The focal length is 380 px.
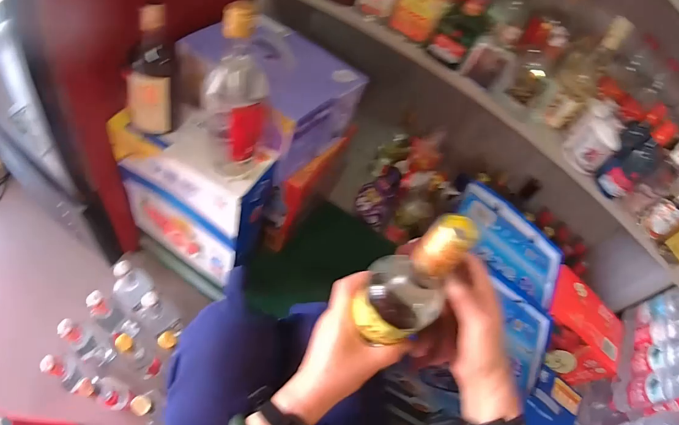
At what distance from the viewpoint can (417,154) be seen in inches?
36.10

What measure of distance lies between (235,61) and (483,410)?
44.8 centimetres

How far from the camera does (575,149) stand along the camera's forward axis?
53.1cm

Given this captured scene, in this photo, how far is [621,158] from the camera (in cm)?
49.4

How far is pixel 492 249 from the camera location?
59.4 cm

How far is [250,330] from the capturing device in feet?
1.365

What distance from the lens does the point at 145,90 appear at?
430 mm

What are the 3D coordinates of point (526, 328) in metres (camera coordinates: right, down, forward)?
(0.300, 0.177, 0.523)

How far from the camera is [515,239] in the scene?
24.64 inches

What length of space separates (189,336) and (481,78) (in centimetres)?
57.3

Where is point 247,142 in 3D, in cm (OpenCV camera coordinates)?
(-11.3, -8.9, 45.4)

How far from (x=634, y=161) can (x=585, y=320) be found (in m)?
0.288

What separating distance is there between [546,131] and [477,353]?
0.438 m

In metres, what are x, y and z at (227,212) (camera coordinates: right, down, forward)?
(-0.157, -0.002, 0.516)

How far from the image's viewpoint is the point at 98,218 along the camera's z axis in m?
0.633

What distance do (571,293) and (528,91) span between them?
35.2cm

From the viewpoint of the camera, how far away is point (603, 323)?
54.4cm
